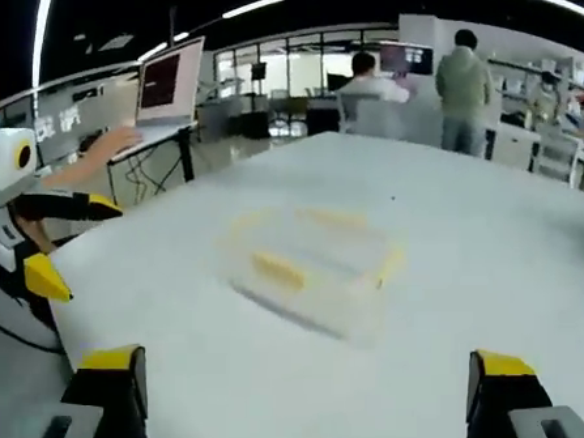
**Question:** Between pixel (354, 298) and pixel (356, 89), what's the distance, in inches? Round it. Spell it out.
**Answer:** Eighty-seven inches

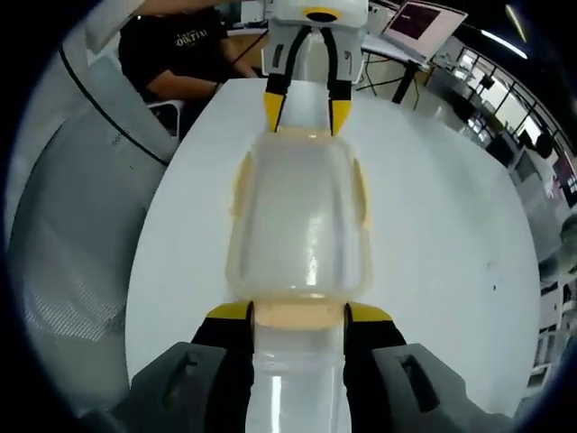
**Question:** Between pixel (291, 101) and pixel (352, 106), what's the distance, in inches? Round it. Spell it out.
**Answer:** Five inches

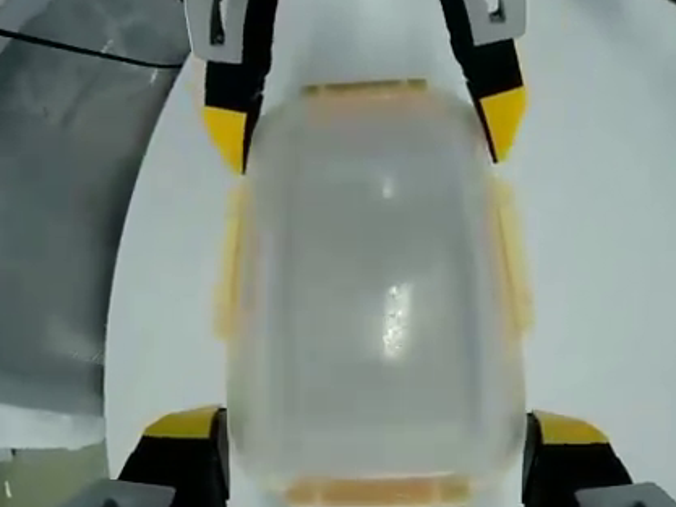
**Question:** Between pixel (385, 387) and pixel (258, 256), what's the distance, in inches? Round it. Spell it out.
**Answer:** Three inches

